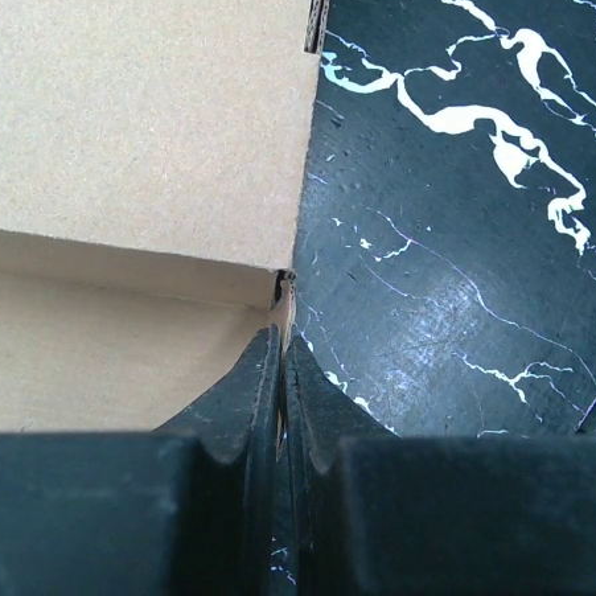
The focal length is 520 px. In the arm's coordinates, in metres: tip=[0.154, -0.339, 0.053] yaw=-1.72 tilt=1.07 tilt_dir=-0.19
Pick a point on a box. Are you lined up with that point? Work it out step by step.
Box: pixel (93, 132)
Spot straight below the gripper: (275, 356)
Offset right in the picture ~ -0.049 m
Offset up in the picture ~ 0.052 m
Picture right, in the arm's axes = (cos(yaw), sin(yaw)) = (cos(-1.72), sin(-1.72)) = (-0.149, -0.989)
Picture up, in the arm's axes = (-sin(yaw), cos(yaw)) = (0.989, -0.149)
Move = offset right * picture right + offset up * picture up = -0.049 * (-0.149, -0.989) + 0.052 * (0.989, -0.149) = (0.059, 0.041) m
Goal = tip + move = (0.154, -0.339) + (0.059, 0.041) = (0.213, -0.298) m
Distance to move = sqrt(0.059**2 + 0.041**2) = 0.072 m
Lined up (within 0.02 m)? 0.072 >= 0.02, so no
